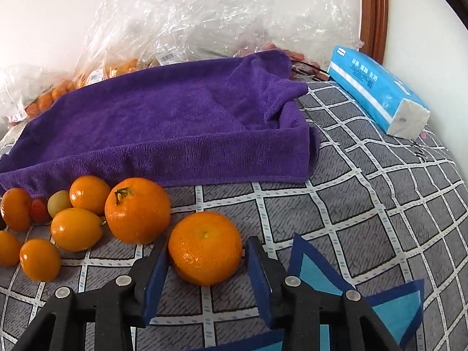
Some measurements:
In this image, would the orange at pixel (204, 244) be right or left of the blue tissue box at pixel (371, 86)? Answer in JSON. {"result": "left"}
The orange at pixel (204, 244) stays put; if you carried the small red fruit at pixel (38, 205) there, would you move it right or left across the image? Answer in JSON. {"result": "right"}
Which way does the small red fruit at pixel (38, 205) have to go in the picture to reach the blue tissue box at pixel (371, 86)? Up or down? Answer in JSON. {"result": "up"}
